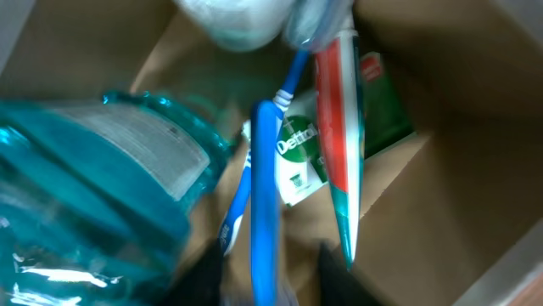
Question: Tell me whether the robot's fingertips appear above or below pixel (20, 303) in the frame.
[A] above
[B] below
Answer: [A]

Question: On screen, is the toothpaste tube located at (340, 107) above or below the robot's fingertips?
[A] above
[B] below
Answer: [A]

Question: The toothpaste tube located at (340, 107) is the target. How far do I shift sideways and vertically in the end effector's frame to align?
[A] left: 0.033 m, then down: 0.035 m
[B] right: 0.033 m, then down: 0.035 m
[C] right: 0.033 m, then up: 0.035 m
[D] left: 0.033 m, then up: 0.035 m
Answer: [C]

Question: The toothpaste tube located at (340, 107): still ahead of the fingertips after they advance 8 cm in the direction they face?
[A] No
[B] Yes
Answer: [A]

